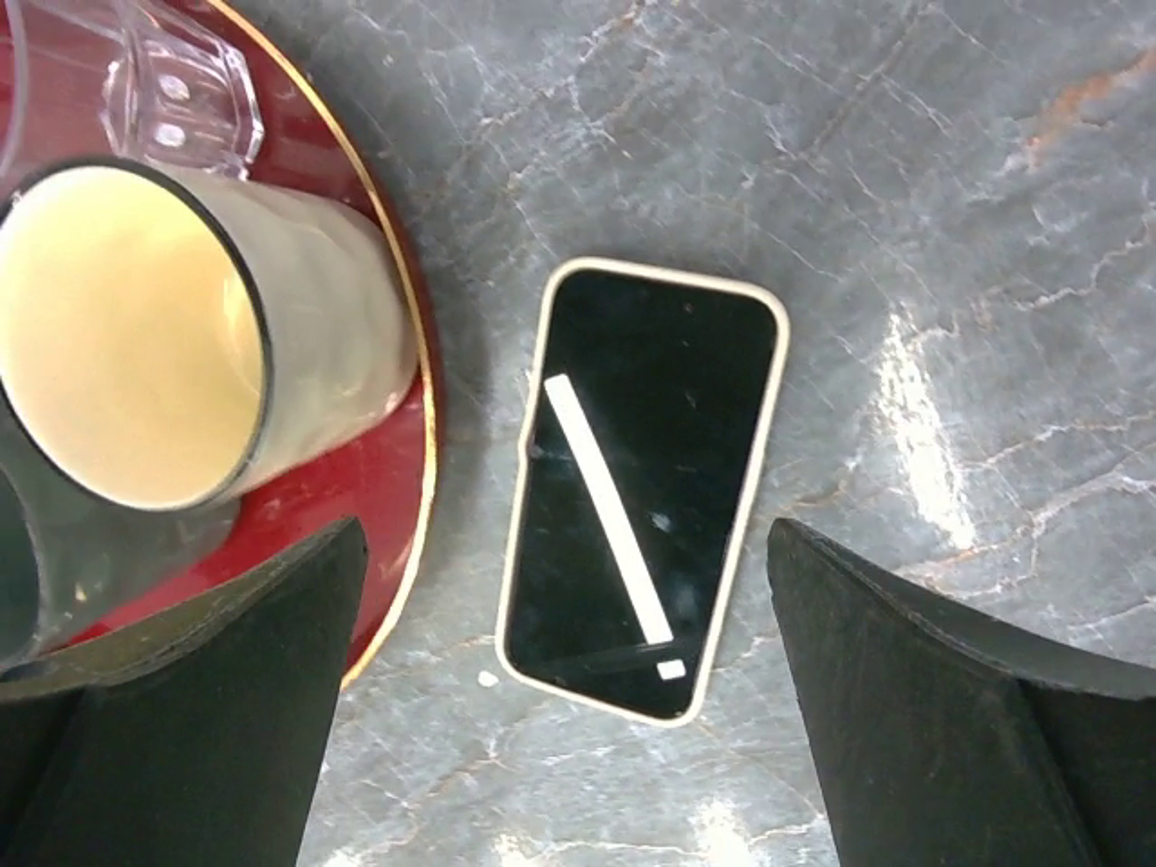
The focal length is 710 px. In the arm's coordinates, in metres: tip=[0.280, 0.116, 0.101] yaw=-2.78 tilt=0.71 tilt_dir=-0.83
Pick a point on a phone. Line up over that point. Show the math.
Phone: pixel (656, 374)
Spot straight below the gripper: (643, 448)
Offset right in the picture: about 0.004 m
Offset up in the picture: about 0.024 m
Picture right, in the arm's axes = (cos(yaw), sin(yaw)) = (cos(-2.78), sin(-2.78)) = (-0.935, -0.354)
Picture up, in the arm's axes = (-sin(yaw), cos(yaw)) = (0.354, -0.935)
Move = offset right * picture right + offset up * picture up = 0.004 * (-0.935, -0.354) + 0.024 * (0.354, -0.935) = (0.005, -0.024) m
Target = tip + move = (0.280, 0.116) + (0.005, -0.024) = (0.285, 0.092) m
Length of the move = sqrt(0.005^2 + (-0.024)^2) = 0.025 m
Already lined up (within 0.02 m)? 0.025 >= 0.02, so no
